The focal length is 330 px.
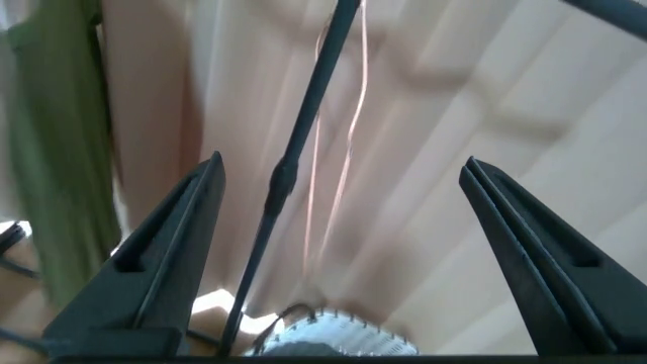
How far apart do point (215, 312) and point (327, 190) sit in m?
0.654

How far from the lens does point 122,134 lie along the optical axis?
0.646 m

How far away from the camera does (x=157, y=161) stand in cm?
72.6

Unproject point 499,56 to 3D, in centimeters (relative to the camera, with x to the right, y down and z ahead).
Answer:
(24.4, -17.7, 45.5)

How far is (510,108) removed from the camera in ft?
1.640

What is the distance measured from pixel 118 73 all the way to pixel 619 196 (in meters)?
0.878

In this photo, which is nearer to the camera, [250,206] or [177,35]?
[177,35]

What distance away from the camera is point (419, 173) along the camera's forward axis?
604 mm

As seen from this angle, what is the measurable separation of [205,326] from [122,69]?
781 millimetres

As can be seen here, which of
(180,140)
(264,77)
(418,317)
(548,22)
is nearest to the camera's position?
(548,22)

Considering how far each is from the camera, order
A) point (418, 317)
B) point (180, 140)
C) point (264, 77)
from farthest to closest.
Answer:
point (418, 317)
point (180, 140)
point (264, 77)

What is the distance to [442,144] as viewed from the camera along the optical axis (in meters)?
0.558

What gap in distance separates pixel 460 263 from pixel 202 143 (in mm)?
599

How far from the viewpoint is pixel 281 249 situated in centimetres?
82.1

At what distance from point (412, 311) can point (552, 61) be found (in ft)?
2.257

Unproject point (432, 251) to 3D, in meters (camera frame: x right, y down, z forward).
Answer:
(0.239, 0.148, 0.727)

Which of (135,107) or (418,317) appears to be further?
(418,317)

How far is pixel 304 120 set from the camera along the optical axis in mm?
353

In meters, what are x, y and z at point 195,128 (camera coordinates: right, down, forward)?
(-0.242, -0.104, 0.625)

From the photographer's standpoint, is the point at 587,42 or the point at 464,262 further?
the point at 464,262

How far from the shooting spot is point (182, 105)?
0.650m

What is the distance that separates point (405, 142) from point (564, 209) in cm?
31.8

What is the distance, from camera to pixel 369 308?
0.925 meters
